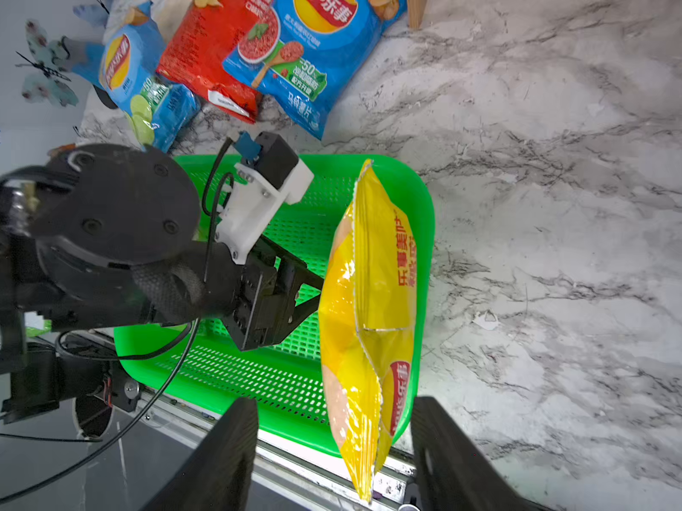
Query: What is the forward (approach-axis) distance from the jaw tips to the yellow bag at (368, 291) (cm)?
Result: 7.5
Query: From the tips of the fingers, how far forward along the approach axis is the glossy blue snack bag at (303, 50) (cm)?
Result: 36.4
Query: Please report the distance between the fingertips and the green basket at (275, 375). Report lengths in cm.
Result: 28.2
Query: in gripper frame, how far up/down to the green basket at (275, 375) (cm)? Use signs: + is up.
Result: -19.6
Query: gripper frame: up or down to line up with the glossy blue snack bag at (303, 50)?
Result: up
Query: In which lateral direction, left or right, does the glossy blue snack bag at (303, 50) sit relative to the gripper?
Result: left
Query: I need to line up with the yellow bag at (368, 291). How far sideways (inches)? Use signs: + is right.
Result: 0.9
